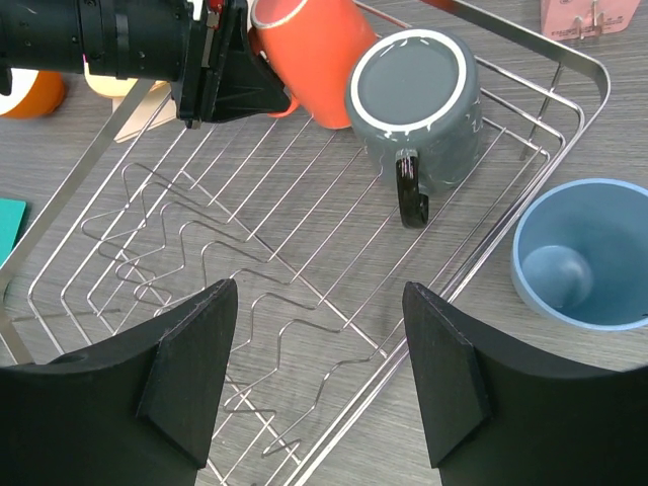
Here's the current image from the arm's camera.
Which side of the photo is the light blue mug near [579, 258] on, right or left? Right.
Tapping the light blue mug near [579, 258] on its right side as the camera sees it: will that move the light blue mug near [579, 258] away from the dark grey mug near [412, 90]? No.
